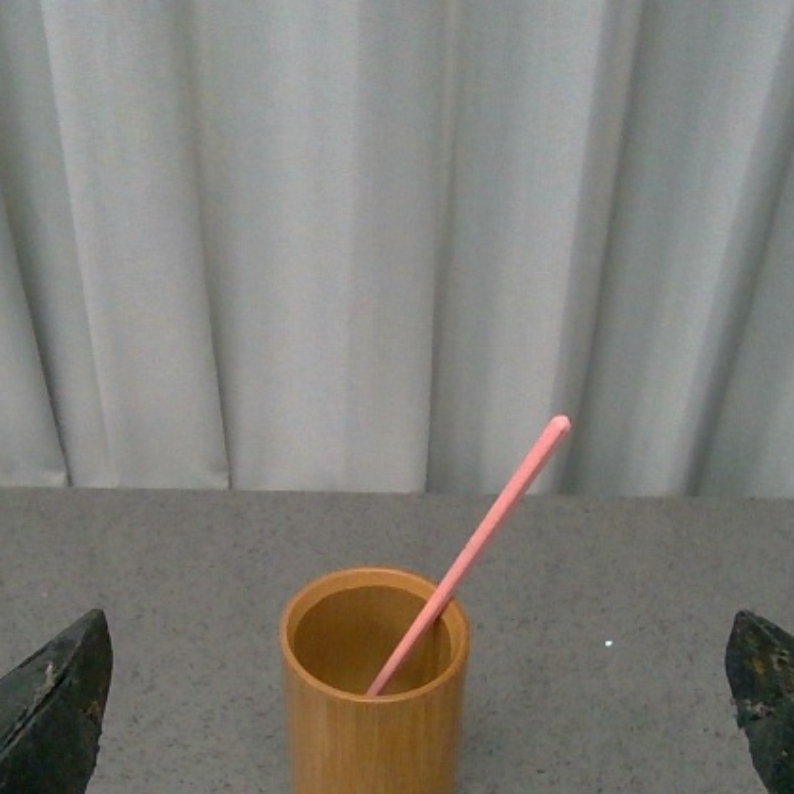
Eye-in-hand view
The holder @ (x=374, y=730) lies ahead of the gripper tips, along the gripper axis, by 5.0 in.
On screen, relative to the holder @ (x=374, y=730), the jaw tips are higher.
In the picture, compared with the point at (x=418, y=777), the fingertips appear higher.
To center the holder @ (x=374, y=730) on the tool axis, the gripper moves 0.2 in to the right and 6.7 in down.
